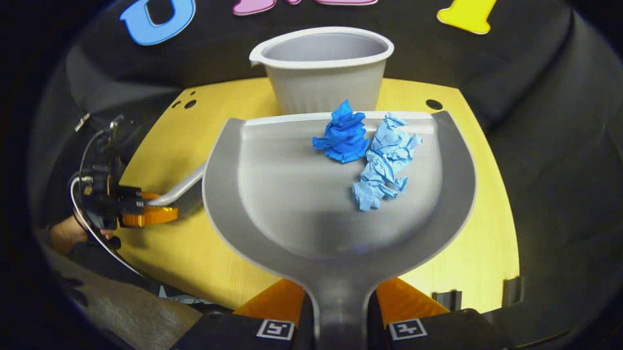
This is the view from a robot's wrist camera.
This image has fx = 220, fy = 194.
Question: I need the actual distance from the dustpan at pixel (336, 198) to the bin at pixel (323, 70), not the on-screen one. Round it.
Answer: 0.19 m

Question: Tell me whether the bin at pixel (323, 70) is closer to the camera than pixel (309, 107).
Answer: yes

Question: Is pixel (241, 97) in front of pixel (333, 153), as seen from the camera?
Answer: no

